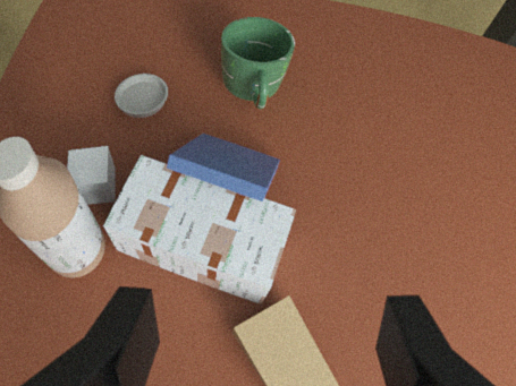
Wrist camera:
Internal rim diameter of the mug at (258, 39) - 6.9 cm
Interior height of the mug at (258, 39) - 6.0 cm
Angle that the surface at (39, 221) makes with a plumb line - 29 deg
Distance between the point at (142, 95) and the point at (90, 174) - 12.8 cm
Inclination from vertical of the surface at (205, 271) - 1 deg
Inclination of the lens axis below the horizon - 62 deg
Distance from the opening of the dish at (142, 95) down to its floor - 0.8 cm
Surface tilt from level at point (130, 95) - 0 deg
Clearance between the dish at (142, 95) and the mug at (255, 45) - 6.2 cm
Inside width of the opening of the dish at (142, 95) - 5.3 cm
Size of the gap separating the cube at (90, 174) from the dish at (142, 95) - 5.9 cm
